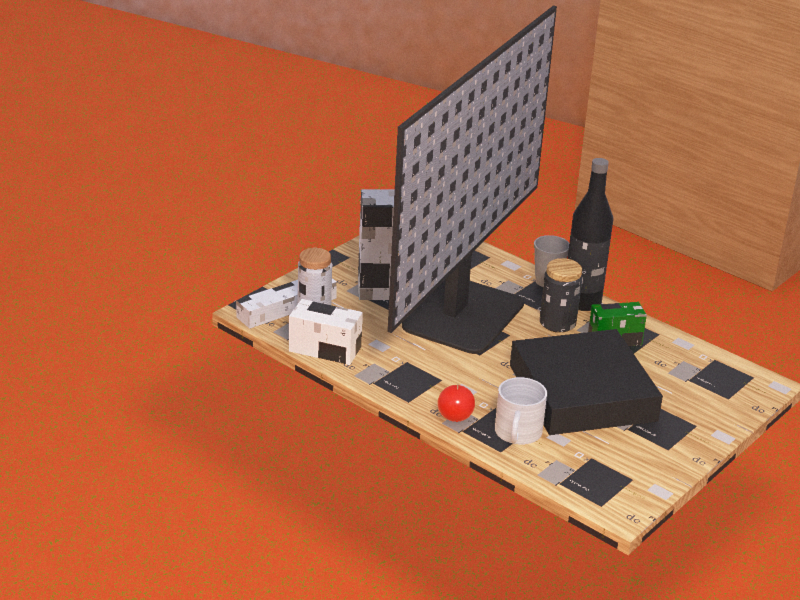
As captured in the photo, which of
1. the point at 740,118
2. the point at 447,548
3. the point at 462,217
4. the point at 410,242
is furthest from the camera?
the point at 740,118

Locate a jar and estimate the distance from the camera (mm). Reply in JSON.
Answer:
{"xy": [315, 276], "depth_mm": 2702}

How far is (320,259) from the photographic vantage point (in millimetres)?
2702

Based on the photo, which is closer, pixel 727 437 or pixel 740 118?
pixel 727 437

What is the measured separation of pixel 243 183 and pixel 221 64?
102.2cm

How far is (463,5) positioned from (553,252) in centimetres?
289.0

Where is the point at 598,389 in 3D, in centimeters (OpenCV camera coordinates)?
(33.9, 15.3, 254.2)

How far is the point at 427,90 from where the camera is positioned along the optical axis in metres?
5.862

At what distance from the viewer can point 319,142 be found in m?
5.431

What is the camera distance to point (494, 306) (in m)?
2.836

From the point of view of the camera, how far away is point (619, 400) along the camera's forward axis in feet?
8.260

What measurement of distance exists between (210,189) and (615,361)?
272.0cm

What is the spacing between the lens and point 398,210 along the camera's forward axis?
238.8 centimetres

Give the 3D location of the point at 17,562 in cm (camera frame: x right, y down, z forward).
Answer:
(-89.6, 61.5, 349.3)

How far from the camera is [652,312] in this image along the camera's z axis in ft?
14.934

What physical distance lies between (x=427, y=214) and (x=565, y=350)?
1.201 ft

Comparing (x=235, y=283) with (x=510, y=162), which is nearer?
(x=510, y=162)

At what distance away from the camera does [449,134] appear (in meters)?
2.486
